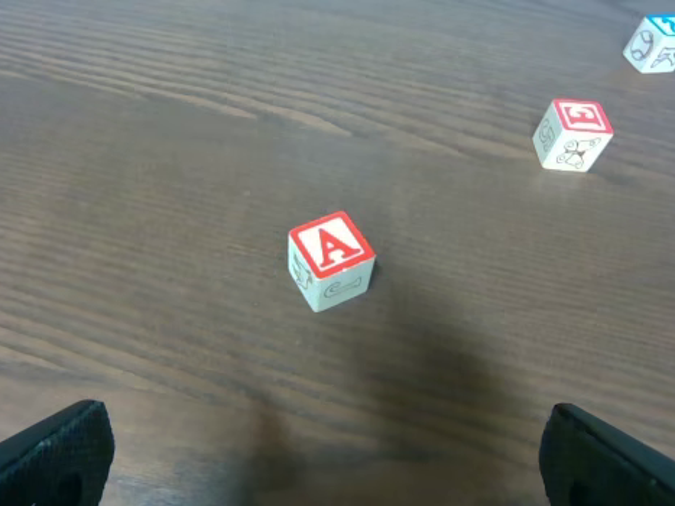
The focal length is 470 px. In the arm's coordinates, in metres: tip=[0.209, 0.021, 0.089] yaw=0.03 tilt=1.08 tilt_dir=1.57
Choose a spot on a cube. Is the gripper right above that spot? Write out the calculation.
Cube: at (330, 253)
Going straight down, the gripper lands at: (300, 504)
Offset right in the image ≈ 0.009 m
Offset up in the image ≈ 0.095 m
Image right, in the arm's axes = (cos(yaw), sin(yaw)) = (cos(0.03), sin(0.03)) = (1.000, 0.030)
Image up, in the arm's axes = (-sin(yaw), cos(yaw)) = (-0.030, 1.000)
Move = offset right × image right + offset up × image up = 0.009 × (1.000, 0.030) + 0.095 × (-0.030, 1.000) = (0.006, 0.095) m
Target = tip + move = (0.209, 0.021) + (0.006, 0.095) = (0.215, 0.116) m
Length of the move = √(0.006² + 0.095²) = 0.095 m
Lined up (within 0.02 m)? 0.095 ≥ 0.02, so no
